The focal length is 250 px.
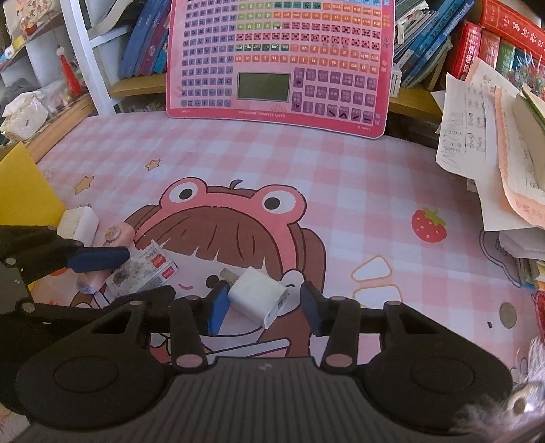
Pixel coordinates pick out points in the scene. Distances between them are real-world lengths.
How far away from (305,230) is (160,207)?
0.459 ft

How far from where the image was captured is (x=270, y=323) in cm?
15.7

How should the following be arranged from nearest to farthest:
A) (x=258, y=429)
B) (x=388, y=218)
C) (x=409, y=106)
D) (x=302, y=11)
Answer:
(x=258, y=429), (x=388, y=218), (x=302, y=11), (x=409, y=106)

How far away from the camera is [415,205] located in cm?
21.2

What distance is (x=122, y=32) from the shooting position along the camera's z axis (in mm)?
359

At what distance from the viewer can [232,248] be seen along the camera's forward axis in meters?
0.201

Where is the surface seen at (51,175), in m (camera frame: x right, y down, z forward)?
(-0.360, -0.088, 0.317)

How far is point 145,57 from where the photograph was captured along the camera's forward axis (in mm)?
391

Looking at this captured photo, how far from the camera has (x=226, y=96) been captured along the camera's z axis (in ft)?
1.023

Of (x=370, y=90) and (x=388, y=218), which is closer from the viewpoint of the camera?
(x=388, y=218)

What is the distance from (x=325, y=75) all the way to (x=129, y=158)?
27.2cm

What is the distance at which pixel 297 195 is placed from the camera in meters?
0.230

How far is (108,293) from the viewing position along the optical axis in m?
0.181

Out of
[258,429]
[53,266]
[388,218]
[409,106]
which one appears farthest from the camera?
[409,106]

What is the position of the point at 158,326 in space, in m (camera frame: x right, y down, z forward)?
(-0.038, 0.036, 0.082)

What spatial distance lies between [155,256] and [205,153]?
0.490 ft

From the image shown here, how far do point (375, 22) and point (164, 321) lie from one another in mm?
346

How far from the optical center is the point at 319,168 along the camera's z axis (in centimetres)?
25.1

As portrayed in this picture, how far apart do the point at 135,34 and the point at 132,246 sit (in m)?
0.450

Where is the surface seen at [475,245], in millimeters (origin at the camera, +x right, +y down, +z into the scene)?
(200, 18, 177)

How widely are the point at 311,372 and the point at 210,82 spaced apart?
0.358 m

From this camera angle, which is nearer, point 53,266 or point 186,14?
point 53,266

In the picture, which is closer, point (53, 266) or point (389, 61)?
point (53, 266)
